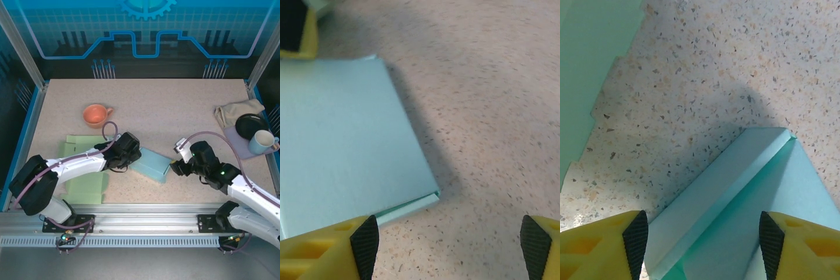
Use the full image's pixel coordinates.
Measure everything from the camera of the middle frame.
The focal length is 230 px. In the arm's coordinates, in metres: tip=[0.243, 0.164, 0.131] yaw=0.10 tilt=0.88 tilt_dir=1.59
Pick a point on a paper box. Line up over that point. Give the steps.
Paper box: at (329, 146)
Where the gripper would land: (437, 236)
Error right in the image ≈ -0.086 m
Error up in the image ≈ 0.063 m
Image right, in the arm's axes = (cos(yaw), sin(yaw)) = (cos(0.10), sin(0.10)) = (0.995, 0.100)
Image up, in the arm's axes = (-sin(yaw), cos(yaw)) = (-0.100, 0.995)
Move = error right × image right + error up × image up = -0.086 × (0.995, 0.100) + 0.063 × (-0.100, 0.995) = (-0.092, 0.054) m
Goal = tip + move = (0.243, 0.164) + (-0.092, 0.054) = (0.151, 0.218) m
Length of the move = √((-0.092)² + 0.054²) = 0.107 m
Already lined up (within 0.02 m)? 0.107 ≥ 0.02, so no
